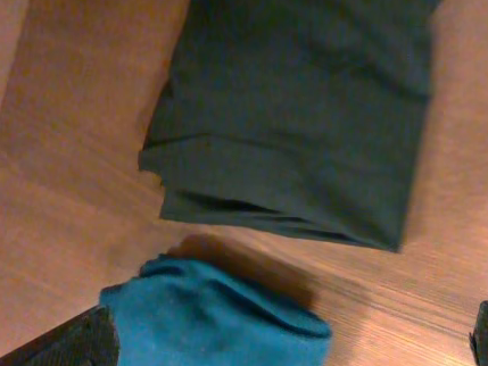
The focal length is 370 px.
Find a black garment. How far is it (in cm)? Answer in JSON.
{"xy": [279, 151], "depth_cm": 27.5}
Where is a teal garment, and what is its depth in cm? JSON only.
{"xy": [218, 339], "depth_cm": 28.3}
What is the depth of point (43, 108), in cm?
38.1
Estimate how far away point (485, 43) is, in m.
0.288
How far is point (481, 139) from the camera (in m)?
0.286
